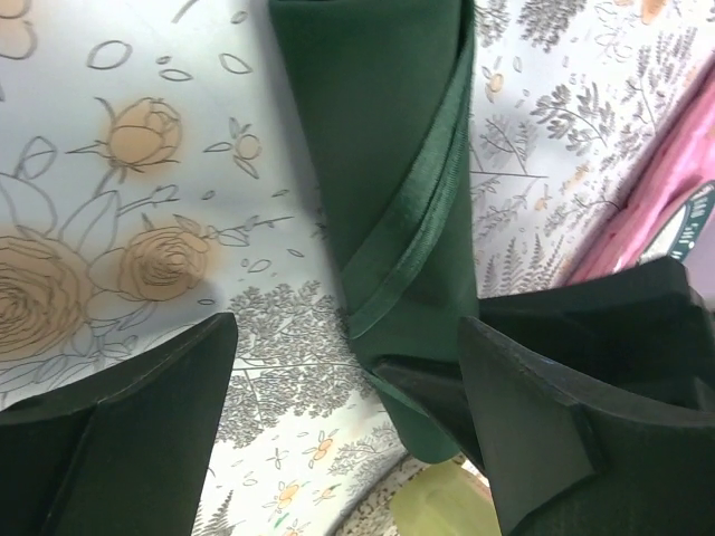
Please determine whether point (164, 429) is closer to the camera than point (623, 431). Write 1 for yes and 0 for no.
0
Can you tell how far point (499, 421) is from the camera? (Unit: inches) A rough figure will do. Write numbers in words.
four inches
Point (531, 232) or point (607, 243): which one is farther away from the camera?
point (607, 243)
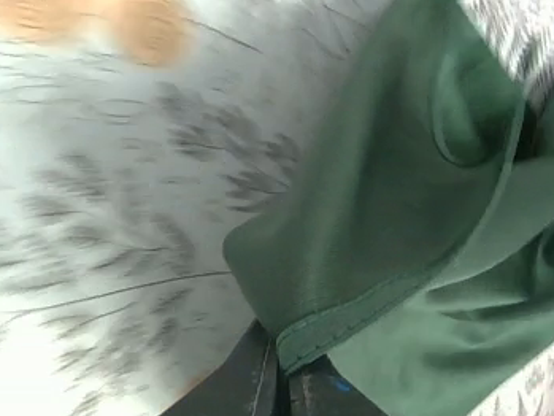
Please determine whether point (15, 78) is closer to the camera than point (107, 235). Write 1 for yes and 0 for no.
1
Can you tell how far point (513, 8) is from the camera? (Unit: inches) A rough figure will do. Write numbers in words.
thirteen inches
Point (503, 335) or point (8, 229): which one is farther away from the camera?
point (503, 335)
